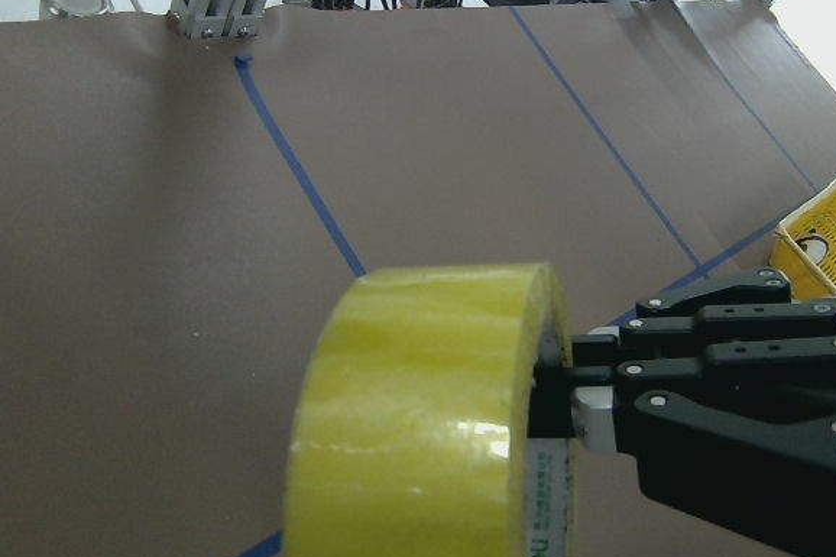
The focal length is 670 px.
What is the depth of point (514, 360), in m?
0.16
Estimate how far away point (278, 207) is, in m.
0.51
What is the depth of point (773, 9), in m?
1.54
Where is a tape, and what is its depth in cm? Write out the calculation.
Position in the image: (420, 488)
Endpoints: (294, 426), (525, 426)
Size in the image = 525 - 294 = 231 px
Real size: about 5.3 cm
Depth = focal length * real size / size in the image = 670 * 5.3 / 231 = 15.4 cm
